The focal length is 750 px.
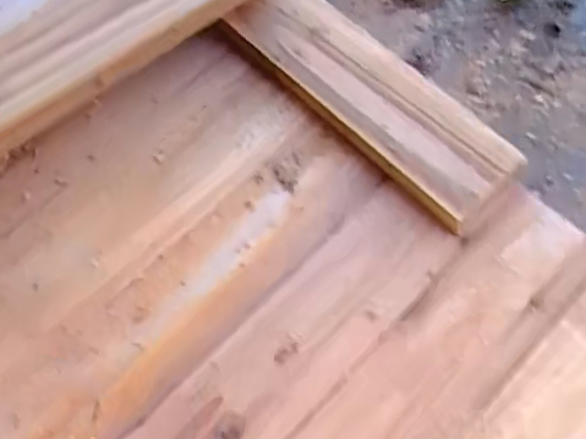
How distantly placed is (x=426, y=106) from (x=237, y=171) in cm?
14.0

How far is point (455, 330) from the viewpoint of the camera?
473 millimetres

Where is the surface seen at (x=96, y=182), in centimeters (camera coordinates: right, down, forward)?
(-14.1, -2.7, 53.7)

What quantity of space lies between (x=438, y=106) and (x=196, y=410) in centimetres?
25.6

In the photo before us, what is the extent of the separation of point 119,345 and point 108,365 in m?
0.01

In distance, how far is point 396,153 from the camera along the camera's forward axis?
20.31 inches

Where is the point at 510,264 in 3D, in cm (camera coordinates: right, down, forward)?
(14.2, 2.9, 48.9)

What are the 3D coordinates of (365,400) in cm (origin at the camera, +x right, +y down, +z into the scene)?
(4.3, 10.8, 45.5)

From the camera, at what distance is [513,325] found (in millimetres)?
474

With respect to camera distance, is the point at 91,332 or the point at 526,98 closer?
the point at 91,332

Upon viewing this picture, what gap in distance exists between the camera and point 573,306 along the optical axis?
0.48 meters

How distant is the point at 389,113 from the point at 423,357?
0.558 ft

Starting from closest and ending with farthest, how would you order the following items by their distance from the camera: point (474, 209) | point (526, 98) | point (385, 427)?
point (385, 427)
point (474, 209)
point (526, 98)

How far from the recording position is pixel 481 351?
46.8cm

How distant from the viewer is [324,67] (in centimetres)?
55.2

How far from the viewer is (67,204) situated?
1.742 feet

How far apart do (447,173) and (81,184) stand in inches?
10.14

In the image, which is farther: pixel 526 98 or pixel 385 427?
pixel 526 98

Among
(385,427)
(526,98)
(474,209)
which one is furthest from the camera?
(526,98)

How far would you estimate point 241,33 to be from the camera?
58.2 cm

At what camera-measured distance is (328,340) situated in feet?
1.55

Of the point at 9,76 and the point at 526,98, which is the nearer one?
the point at 9,76

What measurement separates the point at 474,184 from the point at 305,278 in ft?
0.42
